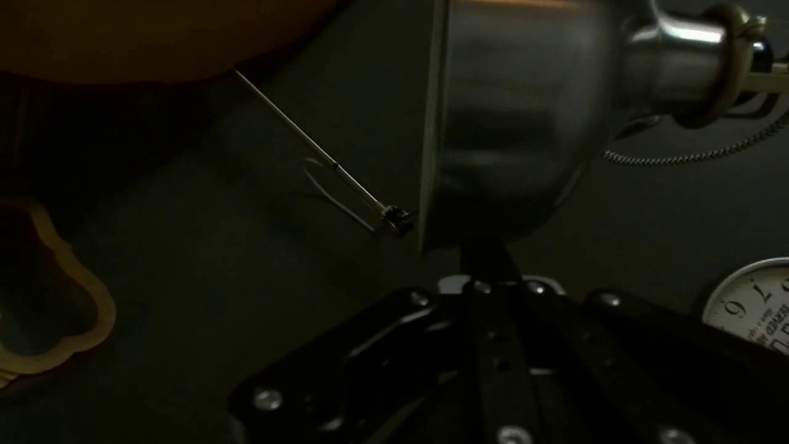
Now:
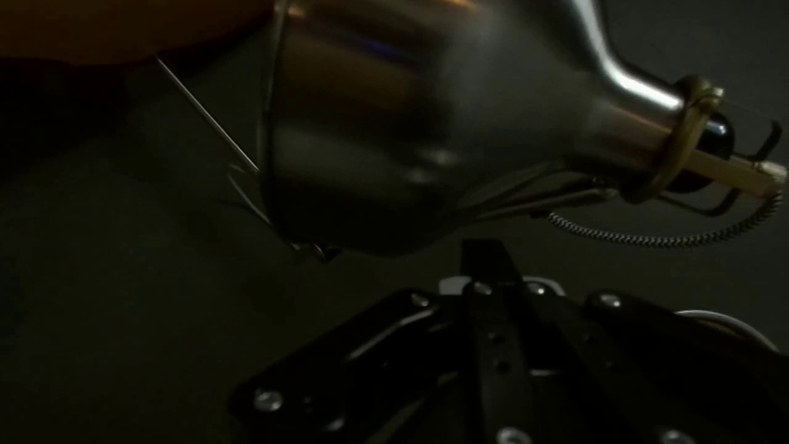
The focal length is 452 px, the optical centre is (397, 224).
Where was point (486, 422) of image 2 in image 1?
on the gripper
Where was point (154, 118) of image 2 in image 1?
[236, 125]
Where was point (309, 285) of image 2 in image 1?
[386, 263]
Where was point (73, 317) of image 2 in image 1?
[187, 305]
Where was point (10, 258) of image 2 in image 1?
[132, 258]
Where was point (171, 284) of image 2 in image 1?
[264, 271]
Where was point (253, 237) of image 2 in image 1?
[332, 223]
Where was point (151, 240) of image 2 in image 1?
[244, 234]
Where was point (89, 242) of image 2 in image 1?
[193, 240]
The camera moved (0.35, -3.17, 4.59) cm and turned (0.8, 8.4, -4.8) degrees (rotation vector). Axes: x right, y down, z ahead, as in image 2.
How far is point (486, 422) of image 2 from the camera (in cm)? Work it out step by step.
Same point in image 1: it moves with the camera, so can't triangulate
Estimated depth ≈ 7.2 cm
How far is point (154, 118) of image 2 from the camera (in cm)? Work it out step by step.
Same point in image 1: (236, 125)
Lens distortion: small
Corrected for the turn = (236, 125) rotated by (-0.8, -8.4, 4.8) degrees = (167, 109)
Disparity in x = 167 − 154 = 13 px
Pixels from centre = 167 − 397 = -230 px
Depth = (focal length × move right − pixels from centre × move ahead) / disparity = (452 × 0.35 − (-230) × 4.59) / 13 = (158.2 − (-1055.7)) / 13 = 1213.9 / 13 = 93.4 cm
